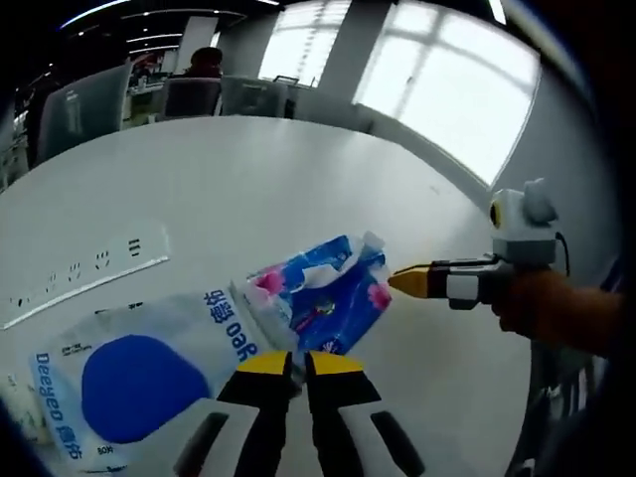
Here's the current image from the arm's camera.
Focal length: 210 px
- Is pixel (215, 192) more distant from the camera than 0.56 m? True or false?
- false
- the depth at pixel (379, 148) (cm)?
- 68.5 cm
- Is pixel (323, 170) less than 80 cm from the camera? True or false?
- true
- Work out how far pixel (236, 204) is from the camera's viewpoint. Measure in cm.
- 25.6 cm
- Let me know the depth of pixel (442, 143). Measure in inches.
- 62.3 in
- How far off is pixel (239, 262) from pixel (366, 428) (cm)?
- 18.2 cm
